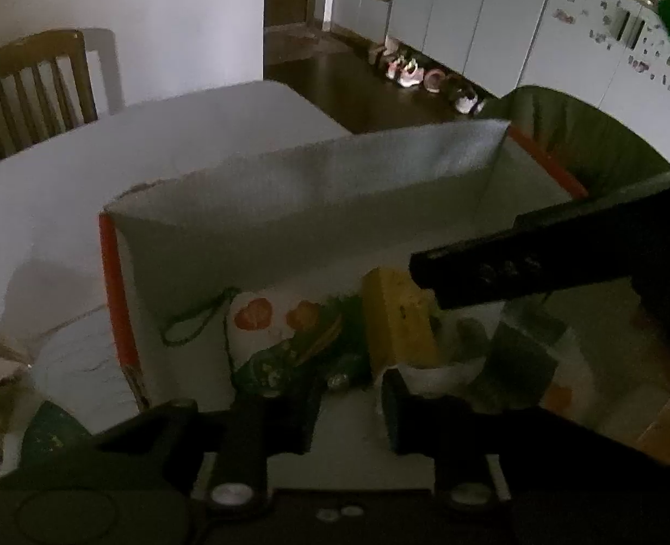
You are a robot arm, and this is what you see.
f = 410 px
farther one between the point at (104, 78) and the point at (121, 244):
point at (104, 78)
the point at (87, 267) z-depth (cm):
28.5
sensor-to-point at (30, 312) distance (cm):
25.3
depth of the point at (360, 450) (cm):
21.6
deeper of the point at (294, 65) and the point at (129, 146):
point at (294, 65)
